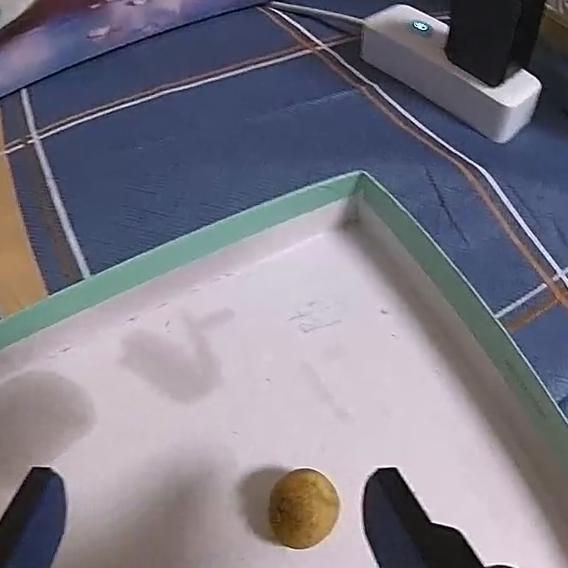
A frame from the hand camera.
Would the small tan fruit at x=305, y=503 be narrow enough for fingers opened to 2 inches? yep
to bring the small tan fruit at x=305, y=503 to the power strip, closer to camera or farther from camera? farther
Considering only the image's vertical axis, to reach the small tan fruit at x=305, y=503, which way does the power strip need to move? down
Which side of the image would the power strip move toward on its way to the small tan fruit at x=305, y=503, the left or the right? left
